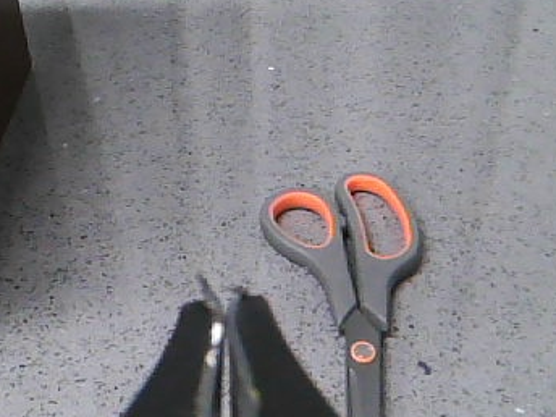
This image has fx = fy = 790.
depth check: the spot at pixel <387, 26> vs the spot at pixel <322, 341>, which is farther
Tell me briefly. The more distant is the spot at pixel <387, 26>.
depth of the spot at pixel <317, 370>
Tell me briefly. Approximately 34.5 cm.
Give me the range from the camera to the spot at pixel <92, 411>. Tell me briefly. I'd estimate 32.8 cm.
Not the pixel distance, the real one: how far is the spot at pixel <249, 328> from the spot at pixel <92, 411>? Tell me briefly. Looks like 24.6 cm.
The spot at pixel <249, 328> or the spot at pixel <516, 104>: which one is farther away from the camera? Tell me briefly. The spot at pixel <516, 104> is more distant.
